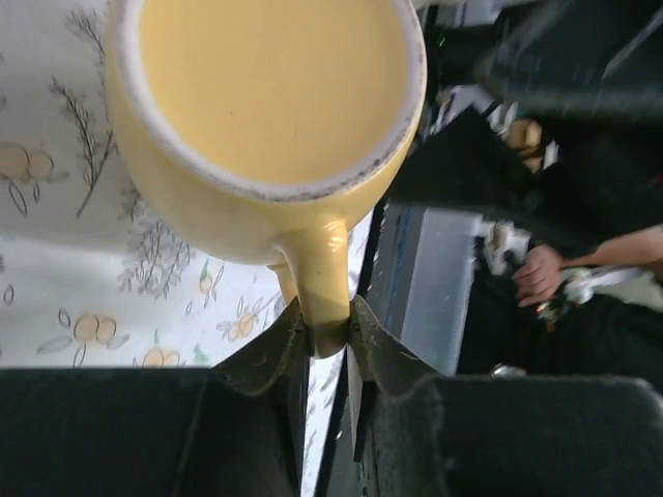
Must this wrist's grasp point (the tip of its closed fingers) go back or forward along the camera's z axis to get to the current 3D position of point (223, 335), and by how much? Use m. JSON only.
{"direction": "forward", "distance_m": 0.061}

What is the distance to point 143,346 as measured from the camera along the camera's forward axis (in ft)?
0.55

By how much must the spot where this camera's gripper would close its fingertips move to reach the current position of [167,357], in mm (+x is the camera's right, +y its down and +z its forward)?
(-72, 28, 30)

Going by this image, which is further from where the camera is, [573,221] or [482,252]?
[482,252]

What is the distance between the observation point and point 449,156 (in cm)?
19.2

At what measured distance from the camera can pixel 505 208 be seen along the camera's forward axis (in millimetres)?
192

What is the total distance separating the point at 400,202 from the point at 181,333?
0.381ft

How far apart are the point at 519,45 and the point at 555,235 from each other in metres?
0.13

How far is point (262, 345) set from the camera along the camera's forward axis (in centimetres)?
9.4

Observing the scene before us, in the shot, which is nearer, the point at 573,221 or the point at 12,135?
the point at 12,135

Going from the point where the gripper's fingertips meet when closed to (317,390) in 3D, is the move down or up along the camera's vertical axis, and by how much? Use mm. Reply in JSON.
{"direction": "down", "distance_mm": 88}

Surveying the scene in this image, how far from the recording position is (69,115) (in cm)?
13.1

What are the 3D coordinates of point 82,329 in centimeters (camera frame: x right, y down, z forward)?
(-9.0, 2.8, 14.4)

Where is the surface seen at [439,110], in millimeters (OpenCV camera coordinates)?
(127, -168, 477)

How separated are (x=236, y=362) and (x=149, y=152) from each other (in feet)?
0.14

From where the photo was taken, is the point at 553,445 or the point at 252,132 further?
the point at 252,132

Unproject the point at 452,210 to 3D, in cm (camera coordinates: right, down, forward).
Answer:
(5.6, -2.0, 19.0)

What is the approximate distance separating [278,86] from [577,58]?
8.7 cm

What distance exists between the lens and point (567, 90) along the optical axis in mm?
105

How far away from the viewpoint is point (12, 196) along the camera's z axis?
4.71 inches

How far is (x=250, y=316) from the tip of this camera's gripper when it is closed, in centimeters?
9.3

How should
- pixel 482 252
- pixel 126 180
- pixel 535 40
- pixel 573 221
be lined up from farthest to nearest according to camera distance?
pixel 482 252, pixel 573 221, pixel 126 180, pixel 535 40

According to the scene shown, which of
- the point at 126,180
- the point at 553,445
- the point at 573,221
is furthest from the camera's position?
the point at 573,221

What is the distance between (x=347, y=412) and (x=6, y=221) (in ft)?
1.01

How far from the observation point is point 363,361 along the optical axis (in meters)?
0.09

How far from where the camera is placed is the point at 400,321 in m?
0.47
